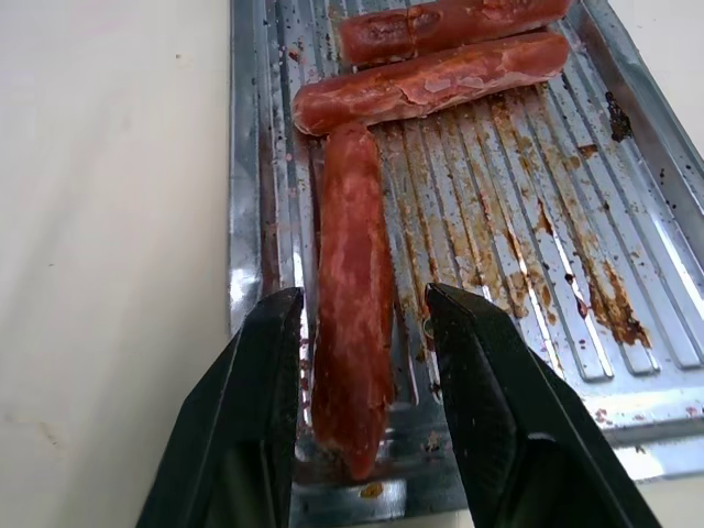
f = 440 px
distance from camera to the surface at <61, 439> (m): 0.109
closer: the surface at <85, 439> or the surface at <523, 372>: surface at <523, 372>
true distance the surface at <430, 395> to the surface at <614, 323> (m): 0.055
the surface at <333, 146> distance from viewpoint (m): 0.124
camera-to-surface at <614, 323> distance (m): 0.118
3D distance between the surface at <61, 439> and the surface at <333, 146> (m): 0.104
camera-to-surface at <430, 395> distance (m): 0.112
